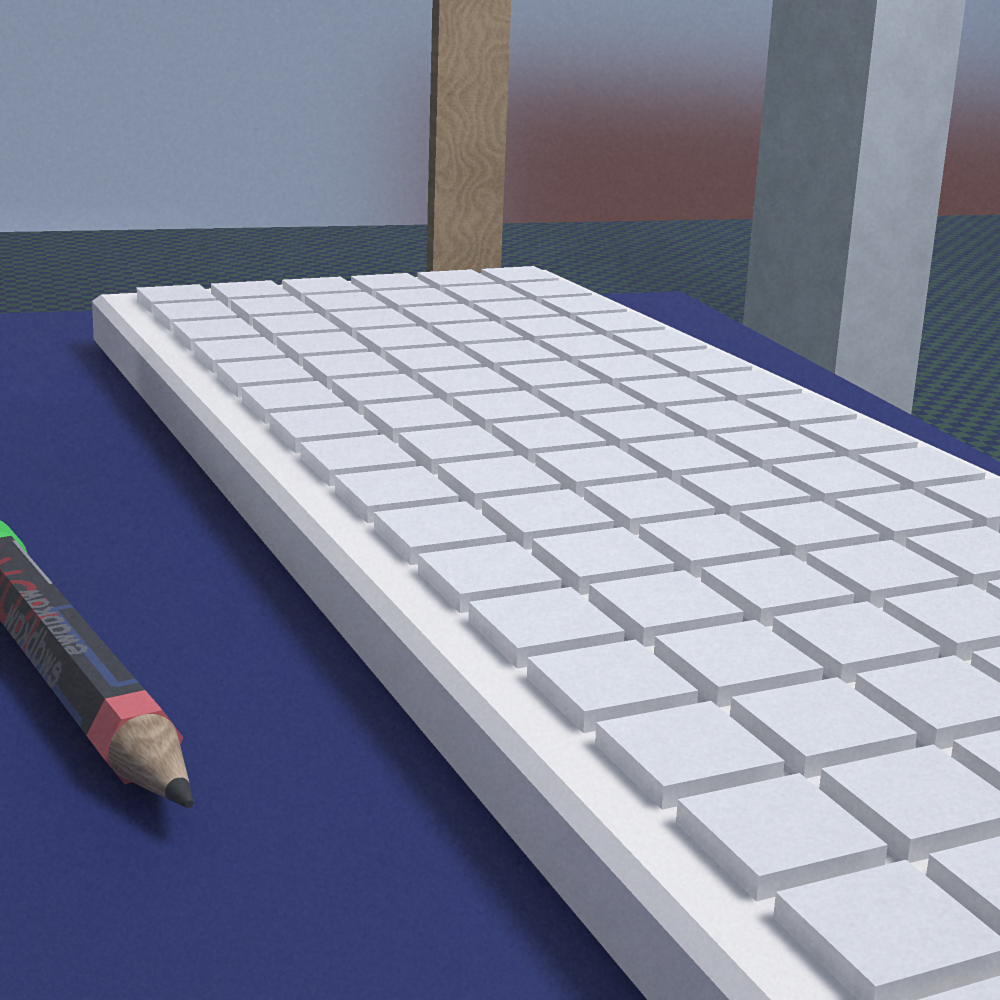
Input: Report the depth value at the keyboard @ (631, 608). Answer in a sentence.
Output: That's 222 mm.
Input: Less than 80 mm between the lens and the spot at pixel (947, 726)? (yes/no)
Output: No.
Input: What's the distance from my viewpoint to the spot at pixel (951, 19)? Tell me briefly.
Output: 2669 mm from the camera.
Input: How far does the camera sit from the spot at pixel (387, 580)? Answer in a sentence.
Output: I'd estimate 236 mm.
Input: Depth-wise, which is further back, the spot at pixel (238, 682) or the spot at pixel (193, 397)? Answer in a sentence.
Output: The farther one is the spot at pixel (193, 397).
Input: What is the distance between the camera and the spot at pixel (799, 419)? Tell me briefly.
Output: About 312 mm.
